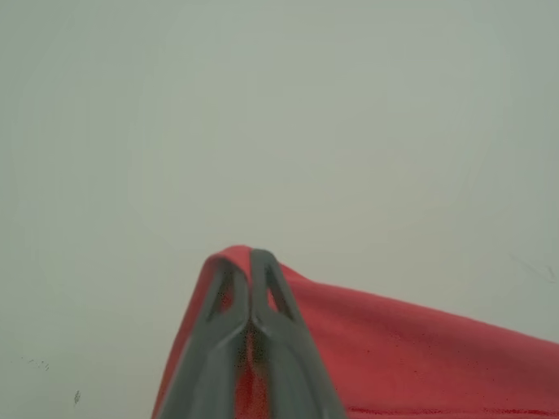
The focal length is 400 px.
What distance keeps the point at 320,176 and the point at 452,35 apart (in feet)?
0.888

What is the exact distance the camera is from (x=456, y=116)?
571mm

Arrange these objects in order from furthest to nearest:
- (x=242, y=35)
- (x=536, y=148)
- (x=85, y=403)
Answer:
(x=536, y=148), (x=242, y=35), (x=85, y=403)

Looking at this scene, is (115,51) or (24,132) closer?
(24,132)

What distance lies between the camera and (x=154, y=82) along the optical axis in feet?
1.413

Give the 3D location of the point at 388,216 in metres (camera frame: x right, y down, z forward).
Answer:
(0.139, 0.009, 0.527)

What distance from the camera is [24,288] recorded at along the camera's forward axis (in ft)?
0.822

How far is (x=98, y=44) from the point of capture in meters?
0.413

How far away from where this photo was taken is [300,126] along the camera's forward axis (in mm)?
485

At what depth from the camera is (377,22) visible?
20.93 inches

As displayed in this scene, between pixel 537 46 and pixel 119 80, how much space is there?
0.579 m

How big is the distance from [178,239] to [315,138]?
0.205 m

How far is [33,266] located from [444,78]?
0.539 meters

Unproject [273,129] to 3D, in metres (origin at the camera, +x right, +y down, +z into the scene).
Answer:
(-0.008, -0.093, 0.473)

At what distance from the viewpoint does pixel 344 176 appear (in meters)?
0.503

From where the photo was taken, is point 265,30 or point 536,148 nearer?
point 265,30

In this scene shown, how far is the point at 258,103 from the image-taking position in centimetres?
46.9

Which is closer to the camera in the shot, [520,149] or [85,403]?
[85,403]

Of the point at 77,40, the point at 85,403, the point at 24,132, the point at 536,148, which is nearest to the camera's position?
the point at 85,403

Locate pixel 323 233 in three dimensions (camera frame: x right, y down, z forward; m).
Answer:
(0.053, 0.029, 0.491)

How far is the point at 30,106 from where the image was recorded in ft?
1.219

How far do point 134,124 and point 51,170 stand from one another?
9.9 centimetres

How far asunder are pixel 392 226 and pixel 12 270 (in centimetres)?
43.5
